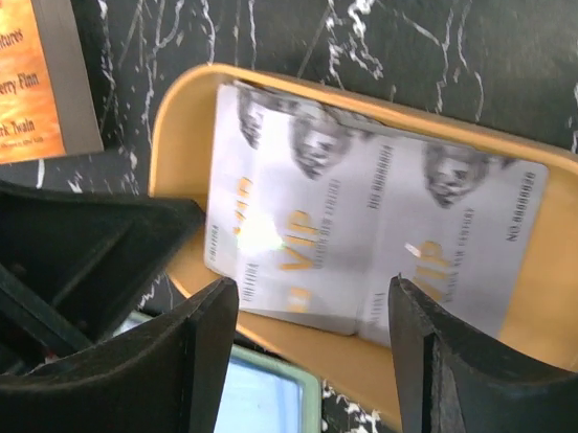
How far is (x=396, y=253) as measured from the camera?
176 millimetres

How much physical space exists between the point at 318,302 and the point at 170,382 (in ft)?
0.361

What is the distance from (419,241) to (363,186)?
1.18 inches

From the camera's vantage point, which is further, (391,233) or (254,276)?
(254,276)

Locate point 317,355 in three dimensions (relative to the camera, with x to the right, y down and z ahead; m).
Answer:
(0.012, 0.058, 0.186)

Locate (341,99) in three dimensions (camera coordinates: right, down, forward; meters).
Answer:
(0.019, -0.041, 0.160)

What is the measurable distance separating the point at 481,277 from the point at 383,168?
2.21 inches

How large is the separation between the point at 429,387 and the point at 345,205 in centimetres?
10.1

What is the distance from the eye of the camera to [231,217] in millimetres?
202

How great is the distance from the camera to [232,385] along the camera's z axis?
259 millimetres

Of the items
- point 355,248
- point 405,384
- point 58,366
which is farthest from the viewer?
point 355,248

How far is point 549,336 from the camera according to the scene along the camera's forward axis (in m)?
0.164

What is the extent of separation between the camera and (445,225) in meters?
0.166

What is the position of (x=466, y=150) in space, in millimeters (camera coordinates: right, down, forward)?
(63, -24, 156)

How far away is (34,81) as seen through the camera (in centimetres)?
27.0

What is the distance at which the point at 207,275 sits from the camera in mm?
216

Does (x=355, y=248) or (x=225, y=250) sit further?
(x=225, y=250)

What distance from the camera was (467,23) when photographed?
16.2 centimetres

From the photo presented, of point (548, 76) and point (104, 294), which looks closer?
point (548, 76)

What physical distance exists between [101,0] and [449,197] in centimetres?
21.6

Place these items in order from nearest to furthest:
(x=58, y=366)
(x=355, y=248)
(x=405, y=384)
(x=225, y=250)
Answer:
(x=58, y=366), (x=405, y=384), (x=355, y=248), (x=225, y=250)

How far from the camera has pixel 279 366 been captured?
244mm

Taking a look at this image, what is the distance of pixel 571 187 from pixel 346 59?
0.101 m
